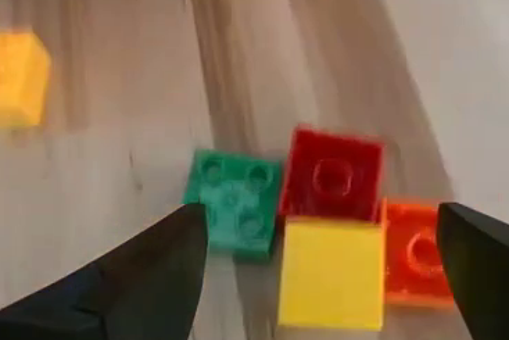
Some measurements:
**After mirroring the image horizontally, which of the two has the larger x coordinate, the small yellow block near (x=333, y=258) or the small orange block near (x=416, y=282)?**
the small yellow block

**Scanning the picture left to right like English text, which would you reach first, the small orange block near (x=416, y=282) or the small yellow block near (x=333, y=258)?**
the small yellow block

